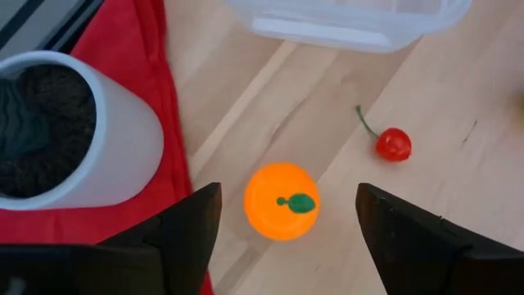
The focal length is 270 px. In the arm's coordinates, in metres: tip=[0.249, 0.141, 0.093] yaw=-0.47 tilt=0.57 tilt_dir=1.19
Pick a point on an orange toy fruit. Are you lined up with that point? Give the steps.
Orange toy fruit: at (281, 197)
Spot straight below the gripper: (286, 200)
Error right in the picture ≈ -0.003 m
Error up in the picture ≈ 0.002 m
Picture right, in the arm's axes = (cos(yaw), sin(yaw)) = (cos(-0.47), sin(-0.47)) = (0.892, -0.453)
Picture up, in the arm's axes = (-sin(yaw), cos(yaw)) = (0.453, 0.892)
Move = error right × picture right + error up × picture up = -0.003 × (0.892, -0.453) + 0.002 × (0.453, 0.892) = (-0.002, 0.003) m
New position = tip + move = (0.249, 0.141) + (-0.002, 0.003) = (0.247, 0.144) m
Length of the move = √((-0.002)² + 0.003²) = 0.004 m
Lined up (within 0.02 m)? 0.004 < 0.02, so yes
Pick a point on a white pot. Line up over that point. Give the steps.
White pot: at (111, 175)
Spot straight below the gripper: (286, 200)
Error right in the picture ≈ -0.107 m
Error up in the picture ≈ 0.015 m
Picture right, in the arm's axes = (cos(yaw), sin(yaw)) = (cos(-0.47), sin(-0.47)) = (0.892, -0.453)
Picture up, in the arm's axes = (-sin(yaw), cos(yaw)) = (0.453, 0.892)
Move = error right × picture right + error up × picture up = -0.107 × (0.892, -0.453) + 0.015 × (0.453, 0.892) = (-0.089, 0.062) m
New position = tip + move = (0.249, 0.141) + (-0.089, 0.062) = (0.160, 0.203) m
Length of the move = √((-0.089)² + 0.062²) = 0.108 m
Lined up to begin with (within 0.02 m)? 0.108 ≥ 0.02, so no
